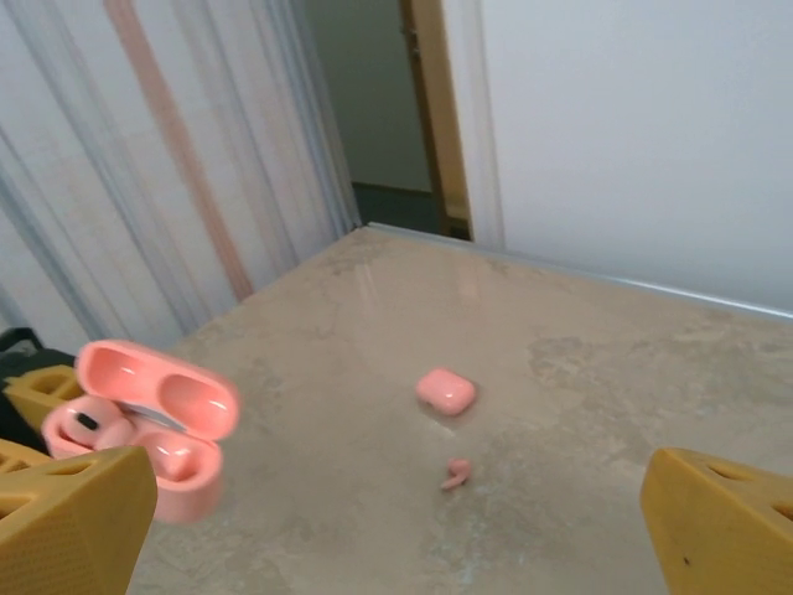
Would pushing the earbud located at (x=94, y=422) toward the gripper mean moving it rightward in the camera's view?
yes
Assuming x increases rightward, does the earbud located at (x=94, y=422) have a smaller x-coordinate than the image's centre pixel?
yes
To centre the pink case located at (x=125, y=372) in the frame, would a left or right pan of the camera help?
left
